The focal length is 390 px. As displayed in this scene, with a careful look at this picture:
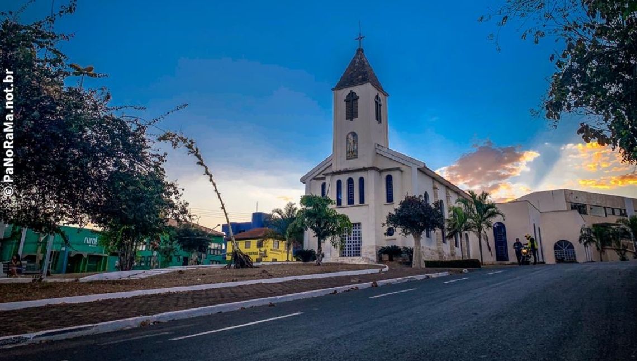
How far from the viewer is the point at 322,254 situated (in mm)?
27484

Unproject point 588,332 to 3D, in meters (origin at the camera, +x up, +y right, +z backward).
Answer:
(-2.01, 3.58, -5.18)

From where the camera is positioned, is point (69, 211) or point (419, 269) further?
point (419, 269)

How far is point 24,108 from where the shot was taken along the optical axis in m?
9.57

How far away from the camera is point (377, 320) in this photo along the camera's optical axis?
21.6 feet

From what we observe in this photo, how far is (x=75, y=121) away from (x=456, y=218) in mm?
32250

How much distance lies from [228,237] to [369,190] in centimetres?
3596

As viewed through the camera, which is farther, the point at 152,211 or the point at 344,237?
the point at 344,237

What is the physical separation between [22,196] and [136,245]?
16320mm

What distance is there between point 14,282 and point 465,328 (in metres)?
16.1

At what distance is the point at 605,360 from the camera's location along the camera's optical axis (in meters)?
4.01

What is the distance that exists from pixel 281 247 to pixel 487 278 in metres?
53.1

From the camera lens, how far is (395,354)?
4.38m

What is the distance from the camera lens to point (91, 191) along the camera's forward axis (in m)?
12.3

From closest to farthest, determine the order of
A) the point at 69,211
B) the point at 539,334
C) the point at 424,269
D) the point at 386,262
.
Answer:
the point at 539,334, the point at 69,211, the point at 424,269, the point at 386,262

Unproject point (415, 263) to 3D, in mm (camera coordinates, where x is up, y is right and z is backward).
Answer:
(-5578, 6539, -26391)

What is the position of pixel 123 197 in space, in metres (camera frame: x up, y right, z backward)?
(-0.54, -6.07, -12.19)

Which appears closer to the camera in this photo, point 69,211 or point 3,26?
point 3,26

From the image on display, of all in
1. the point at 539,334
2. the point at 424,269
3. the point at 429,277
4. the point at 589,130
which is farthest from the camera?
the point at 424,269

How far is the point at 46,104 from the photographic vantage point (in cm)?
1005

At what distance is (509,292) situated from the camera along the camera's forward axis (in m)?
9.68

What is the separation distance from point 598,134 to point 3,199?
15953 millimetres

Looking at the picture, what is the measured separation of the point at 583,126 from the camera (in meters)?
7.76
